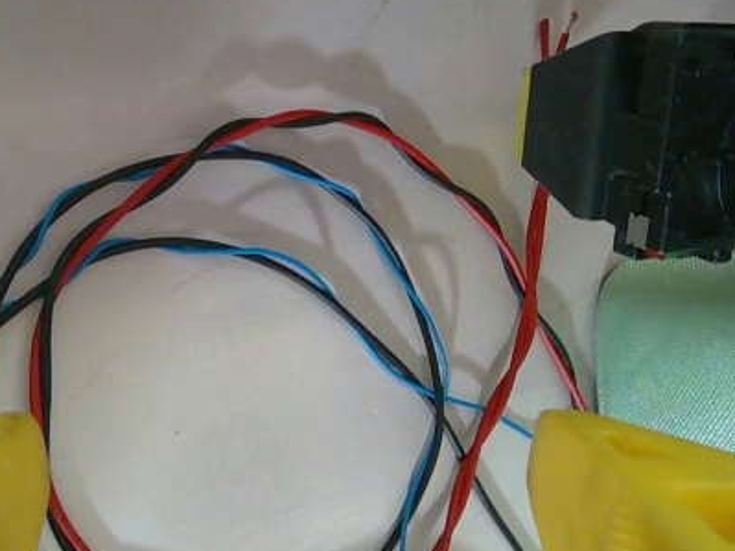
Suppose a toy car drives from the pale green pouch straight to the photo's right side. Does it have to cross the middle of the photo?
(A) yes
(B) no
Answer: (B)
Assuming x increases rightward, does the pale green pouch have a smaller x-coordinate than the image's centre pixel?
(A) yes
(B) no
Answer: (B)
